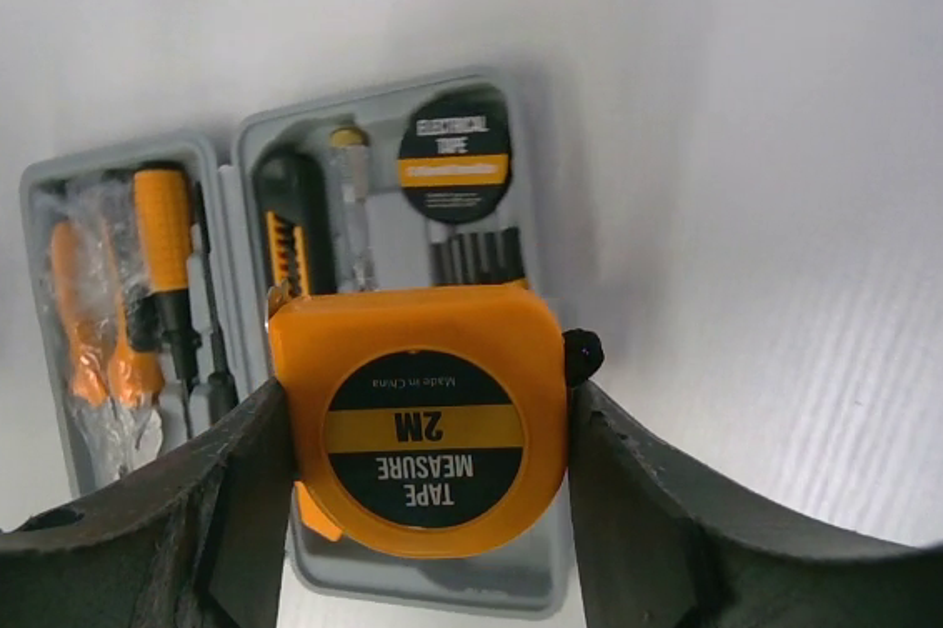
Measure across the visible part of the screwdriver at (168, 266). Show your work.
True size ≈ 11.9 cm
Endpoints: (157, 161), (186, 423)
Apparent size = √((186 - 157)² + (423 - 161)²) = 264 px
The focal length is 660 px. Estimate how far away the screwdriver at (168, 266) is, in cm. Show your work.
Distance from the camera = focal length × true size / apparent size = 660 × 11.9 / 264 = 29.8 cm
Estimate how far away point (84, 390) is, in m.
0.313
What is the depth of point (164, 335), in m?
0.295
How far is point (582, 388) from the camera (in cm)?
13.6
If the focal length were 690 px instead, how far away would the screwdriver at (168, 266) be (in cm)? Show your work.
Distance from the camera = focal length × true size / apparent size = 690 × 11.9 / 264 = 31.1 cm
